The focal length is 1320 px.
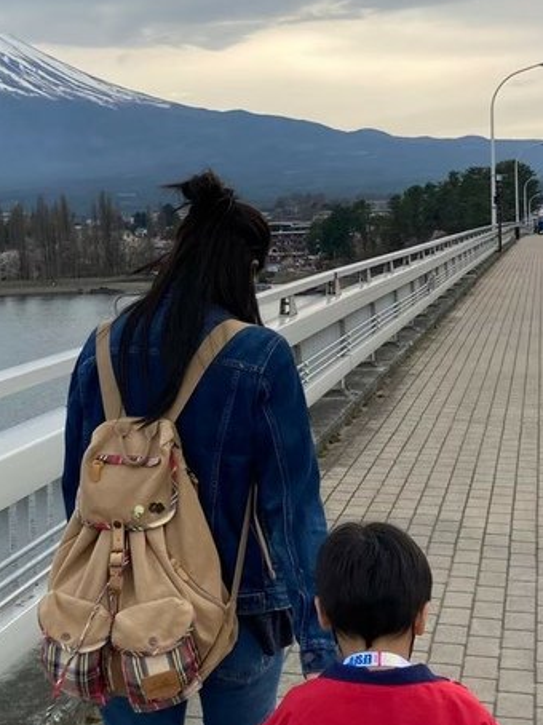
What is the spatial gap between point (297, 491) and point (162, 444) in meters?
0.33

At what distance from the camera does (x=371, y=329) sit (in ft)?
44.1

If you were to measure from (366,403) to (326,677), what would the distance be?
9.51 metres

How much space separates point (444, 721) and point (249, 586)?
760 mm

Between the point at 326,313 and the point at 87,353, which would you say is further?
the point at 326,313

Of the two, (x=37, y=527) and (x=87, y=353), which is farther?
(x=37, y=527)

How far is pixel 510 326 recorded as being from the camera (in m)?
19.4

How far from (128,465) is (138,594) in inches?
10.0

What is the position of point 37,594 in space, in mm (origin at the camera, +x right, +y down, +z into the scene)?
(-811, 805, 4580)

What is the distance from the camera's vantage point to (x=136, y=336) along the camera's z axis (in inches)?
107

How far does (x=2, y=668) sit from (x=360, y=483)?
458 cm

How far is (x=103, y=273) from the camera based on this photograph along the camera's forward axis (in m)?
33.5

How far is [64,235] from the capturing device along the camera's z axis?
150ft

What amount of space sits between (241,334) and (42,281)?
41.9 m

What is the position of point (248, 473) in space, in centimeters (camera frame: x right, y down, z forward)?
(-5, 23, 272)

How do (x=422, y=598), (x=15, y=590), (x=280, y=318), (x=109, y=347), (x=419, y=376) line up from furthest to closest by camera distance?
(x=419, y=376) > (x=280, y=318) > (x=15, y=590) > (x=109, y=347) > (x=422, y=598)

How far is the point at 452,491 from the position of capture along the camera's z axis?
830cm

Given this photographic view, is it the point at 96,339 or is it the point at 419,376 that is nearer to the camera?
the point at 96,339

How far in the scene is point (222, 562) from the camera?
277 cm

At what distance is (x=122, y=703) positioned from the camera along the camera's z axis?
280 centimetres

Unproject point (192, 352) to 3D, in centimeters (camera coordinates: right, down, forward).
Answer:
(-16, -2, 265)

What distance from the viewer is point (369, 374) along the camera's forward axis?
13.0m

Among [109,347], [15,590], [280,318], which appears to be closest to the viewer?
[109,347]
